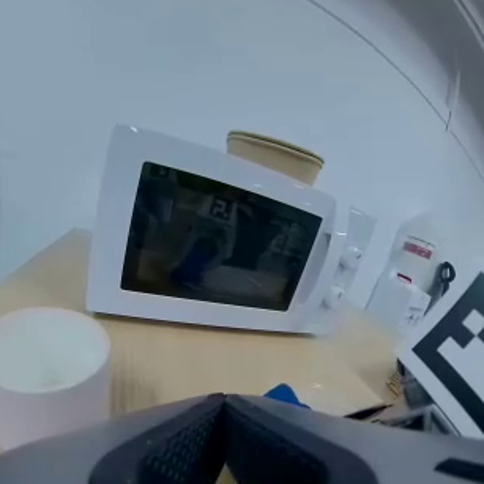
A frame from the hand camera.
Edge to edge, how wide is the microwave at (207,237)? 24.0 cm
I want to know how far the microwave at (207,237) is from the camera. 31.6 cm
